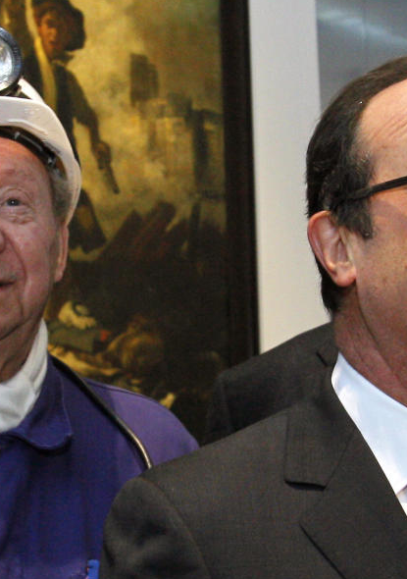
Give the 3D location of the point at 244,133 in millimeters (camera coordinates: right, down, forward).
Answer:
(181, -684, 5278)

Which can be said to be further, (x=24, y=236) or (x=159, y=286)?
(x=159, y=286)

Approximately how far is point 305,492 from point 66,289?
2.84 metres

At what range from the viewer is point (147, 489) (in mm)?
1848

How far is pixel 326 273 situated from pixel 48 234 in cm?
60

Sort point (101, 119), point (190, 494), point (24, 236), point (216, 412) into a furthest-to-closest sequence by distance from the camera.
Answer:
1. point (101, 119)
2. point (216, 412)
3. point (24, 236)
4. point (190, 494)

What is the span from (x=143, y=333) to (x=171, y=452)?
227 cm

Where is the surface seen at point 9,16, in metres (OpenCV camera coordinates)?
(-0.73, -1.02, 4.47)

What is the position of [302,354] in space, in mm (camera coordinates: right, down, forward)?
(269, 178, 3234)

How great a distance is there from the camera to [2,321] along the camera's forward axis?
7.69ft

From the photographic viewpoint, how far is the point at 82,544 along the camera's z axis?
229 centimetres

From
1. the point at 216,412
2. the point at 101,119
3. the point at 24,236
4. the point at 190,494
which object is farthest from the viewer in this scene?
the point at 101,119

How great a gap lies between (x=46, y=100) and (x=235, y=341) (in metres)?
1.31

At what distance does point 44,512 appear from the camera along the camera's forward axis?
230 centimetres

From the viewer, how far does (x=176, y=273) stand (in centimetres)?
496

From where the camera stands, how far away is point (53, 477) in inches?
92.7

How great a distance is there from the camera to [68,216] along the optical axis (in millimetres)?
2646

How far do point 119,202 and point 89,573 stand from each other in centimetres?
277

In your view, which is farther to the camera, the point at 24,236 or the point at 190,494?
the point at 24,236

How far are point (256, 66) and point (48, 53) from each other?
1138mm

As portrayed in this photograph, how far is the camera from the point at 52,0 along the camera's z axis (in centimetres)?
463

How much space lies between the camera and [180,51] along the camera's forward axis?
5111mm

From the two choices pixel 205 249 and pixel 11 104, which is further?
pixel 205 249
